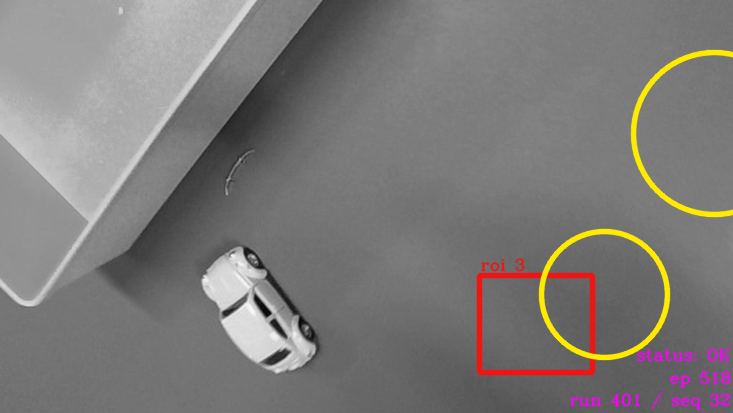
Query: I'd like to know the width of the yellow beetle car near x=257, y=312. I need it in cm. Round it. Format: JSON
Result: {"estimate_cm": 5}
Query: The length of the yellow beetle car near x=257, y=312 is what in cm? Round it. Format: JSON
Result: {"estimate_cm": 10}
